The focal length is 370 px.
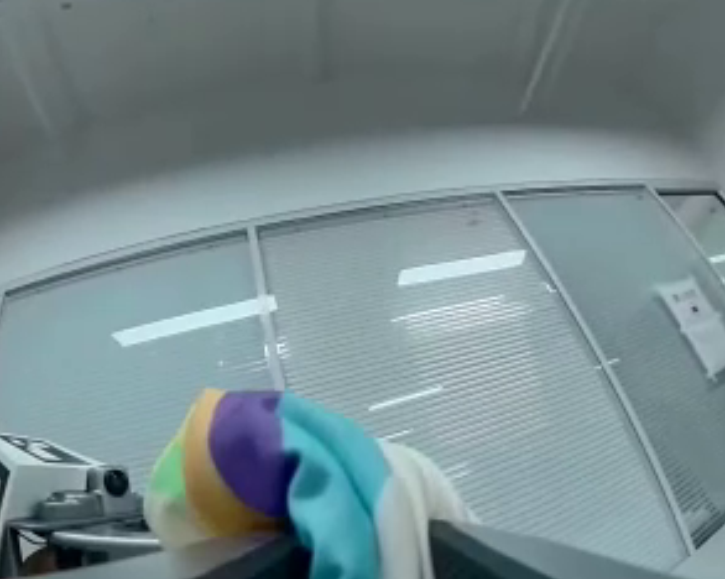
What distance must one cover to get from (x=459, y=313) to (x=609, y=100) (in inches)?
97.58

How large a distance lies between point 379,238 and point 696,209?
2.108m

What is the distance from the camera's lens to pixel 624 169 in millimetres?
1914

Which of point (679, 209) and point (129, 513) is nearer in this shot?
point (129, 513)

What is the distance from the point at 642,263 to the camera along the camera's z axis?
1.467 metres

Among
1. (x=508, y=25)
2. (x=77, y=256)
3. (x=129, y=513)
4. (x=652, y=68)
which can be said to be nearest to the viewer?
(x=129, y=513)

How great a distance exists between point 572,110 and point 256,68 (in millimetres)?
2028

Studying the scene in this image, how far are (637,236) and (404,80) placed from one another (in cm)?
160.8

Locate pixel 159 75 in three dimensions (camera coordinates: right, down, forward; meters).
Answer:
(-1.118, -1.197, 1.821)

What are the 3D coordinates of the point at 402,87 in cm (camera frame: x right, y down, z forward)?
(22.8, -122.2, 213.3)

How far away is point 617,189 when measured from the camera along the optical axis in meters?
1.776

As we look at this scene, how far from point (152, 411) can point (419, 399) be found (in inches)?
31.47

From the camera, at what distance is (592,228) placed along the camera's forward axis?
1.568 m

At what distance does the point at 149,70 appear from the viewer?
1.785 metres

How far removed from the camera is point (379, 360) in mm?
1133

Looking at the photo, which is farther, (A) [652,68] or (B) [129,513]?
(A) [652,68]

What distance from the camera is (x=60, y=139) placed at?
1.770 meters

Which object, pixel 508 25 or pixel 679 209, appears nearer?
pixel 679 209

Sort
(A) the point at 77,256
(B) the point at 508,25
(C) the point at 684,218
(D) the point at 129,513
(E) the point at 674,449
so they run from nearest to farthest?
1. (D) the point at 129,513
2. (E) the point at 674,449
3. (A) the point at 77,256
4. (C) the point at 684,218
5. (B) the point at 508,25

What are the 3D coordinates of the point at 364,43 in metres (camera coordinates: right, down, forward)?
(0.003, -1.439, 2.003)

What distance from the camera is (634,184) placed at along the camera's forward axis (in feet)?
5.921

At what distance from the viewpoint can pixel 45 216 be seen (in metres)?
1.438

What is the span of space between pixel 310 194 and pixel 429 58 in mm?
1366
